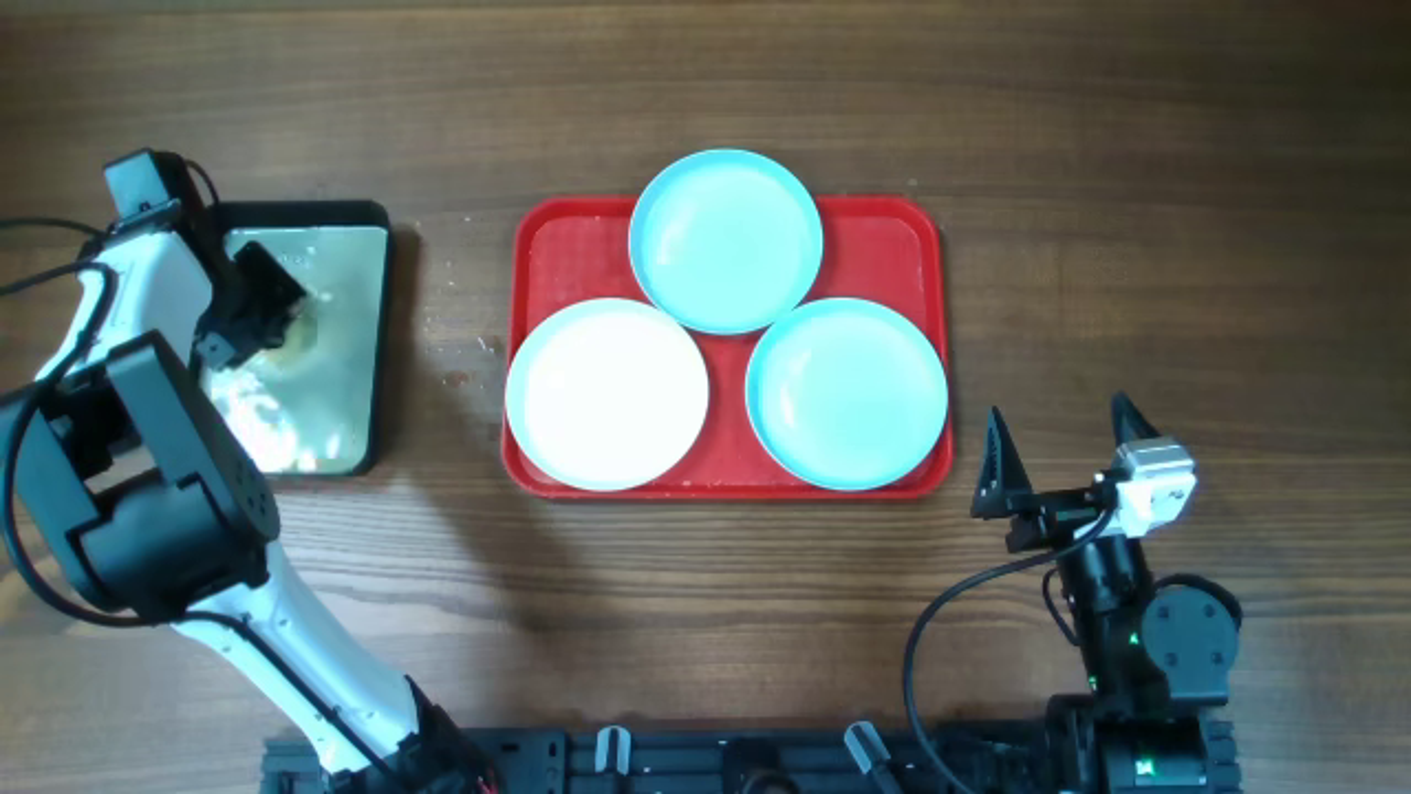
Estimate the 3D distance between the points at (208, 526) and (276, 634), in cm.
9.4
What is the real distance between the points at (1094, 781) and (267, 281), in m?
0.741
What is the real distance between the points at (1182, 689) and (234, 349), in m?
0.752
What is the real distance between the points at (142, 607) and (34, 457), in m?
0.092
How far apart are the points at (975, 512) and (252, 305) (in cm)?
58.8
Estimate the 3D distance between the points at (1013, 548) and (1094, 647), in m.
0.087
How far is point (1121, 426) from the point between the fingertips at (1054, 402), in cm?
5.4
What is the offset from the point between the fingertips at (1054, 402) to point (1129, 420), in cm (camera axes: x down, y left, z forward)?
1.3, -5.1, -1.0
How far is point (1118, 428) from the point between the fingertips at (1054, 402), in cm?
5.4
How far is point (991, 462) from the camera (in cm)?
73.4
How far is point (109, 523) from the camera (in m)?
0.502
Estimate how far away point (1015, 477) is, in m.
0.686
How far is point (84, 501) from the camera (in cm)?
49.6
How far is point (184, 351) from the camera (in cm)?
59.3
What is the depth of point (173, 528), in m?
0.504
